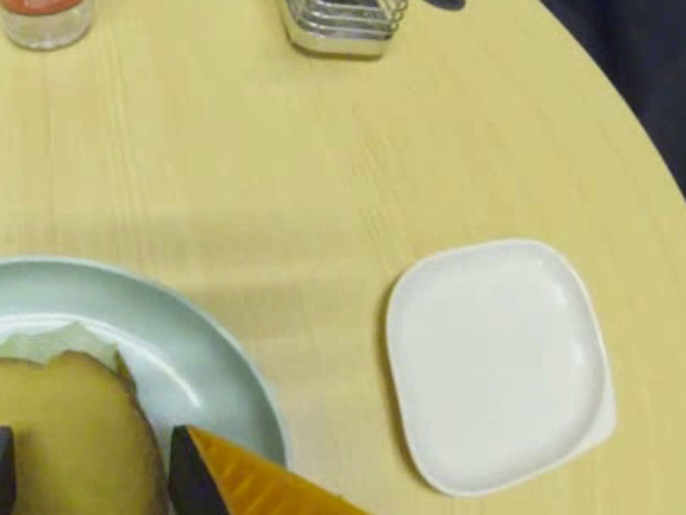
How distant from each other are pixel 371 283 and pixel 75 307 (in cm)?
14.9

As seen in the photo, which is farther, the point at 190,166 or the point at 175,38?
the point at 175,38

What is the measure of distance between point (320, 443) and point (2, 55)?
0.34m

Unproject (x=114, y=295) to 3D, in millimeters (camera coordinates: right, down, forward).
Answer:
(-97, 20, 220)

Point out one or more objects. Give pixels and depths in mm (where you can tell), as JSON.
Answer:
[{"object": "plate", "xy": [209, 376], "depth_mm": 226}, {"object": "bread", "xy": [80, 451]}]

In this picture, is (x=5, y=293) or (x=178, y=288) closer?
(x=5, y=293)

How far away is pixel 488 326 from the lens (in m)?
0.29

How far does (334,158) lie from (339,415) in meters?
0.17

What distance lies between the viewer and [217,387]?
22.6 centimetres

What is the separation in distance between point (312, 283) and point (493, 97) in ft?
0.81

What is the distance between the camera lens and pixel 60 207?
250mm

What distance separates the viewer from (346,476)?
0.773 ft

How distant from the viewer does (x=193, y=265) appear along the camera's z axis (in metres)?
0.26

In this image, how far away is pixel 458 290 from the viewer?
0.30m

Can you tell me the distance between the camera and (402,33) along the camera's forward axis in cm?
41.5

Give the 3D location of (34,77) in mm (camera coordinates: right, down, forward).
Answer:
(-188, -133, 286)

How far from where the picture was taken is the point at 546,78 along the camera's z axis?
17.78 inches

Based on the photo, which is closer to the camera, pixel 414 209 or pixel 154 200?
pixel 154 200
